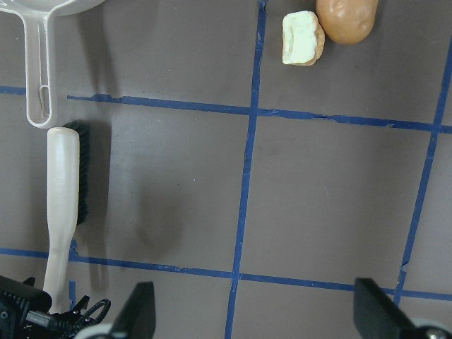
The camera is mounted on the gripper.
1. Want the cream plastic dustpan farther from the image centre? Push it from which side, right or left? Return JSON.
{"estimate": "right"}
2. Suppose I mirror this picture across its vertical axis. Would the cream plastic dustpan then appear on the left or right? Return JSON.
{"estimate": "right"}
